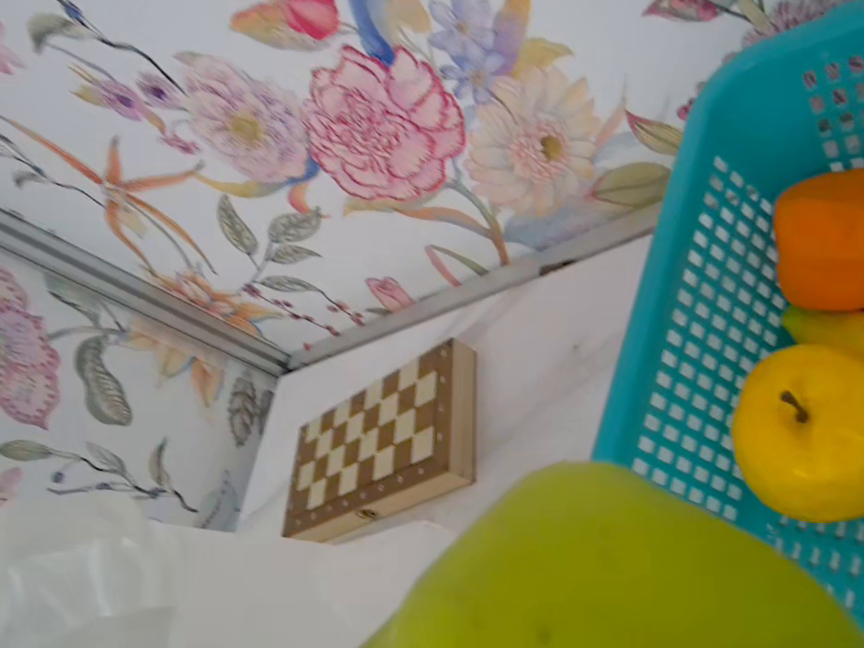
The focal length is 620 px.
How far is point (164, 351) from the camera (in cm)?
80.5
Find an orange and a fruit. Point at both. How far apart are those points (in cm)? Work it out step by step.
Orange: at (853, 222), depth: about 29.1 cm
Fruit: at (823, 417), depth: about 26.4 cm
Offset in the image plane: about 9.0 cm
Depth offset = 29.1 - 26.4 = 2.7 cm
Straight-line distance = sqrt(offset in the image plane^2 + depth offset^2) = sqrt(9.0^2 + 2.7^2) = 9.4 cm
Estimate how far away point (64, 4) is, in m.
0.445
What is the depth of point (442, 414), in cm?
51.4
